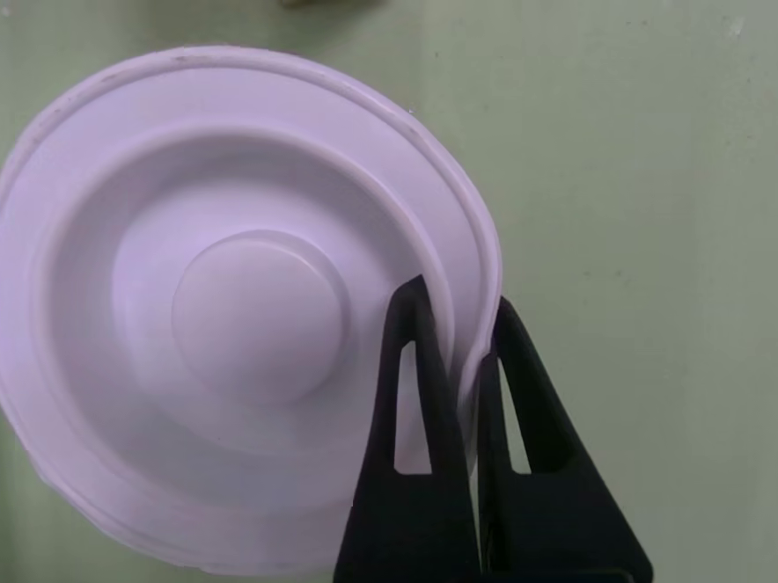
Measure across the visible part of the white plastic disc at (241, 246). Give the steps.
Real size ≈ 13.8 cm
Edge pixels: (172, 562), (284, 55)
Apparent size = √((284 - 172)² + (562 - 55)²) = 519 px
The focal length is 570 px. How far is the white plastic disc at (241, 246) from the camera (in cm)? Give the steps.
Distance = focal length · real size / apparent size = 570 · 13.8 / 519 = 15.2 cm
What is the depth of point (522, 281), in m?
0.146
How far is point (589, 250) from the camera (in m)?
0.142
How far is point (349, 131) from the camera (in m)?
0.137
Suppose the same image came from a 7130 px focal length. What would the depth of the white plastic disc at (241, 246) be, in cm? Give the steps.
Distance = focal length · real size / apparent size = 7130 · 13.8 / 519 = 189.6 cm
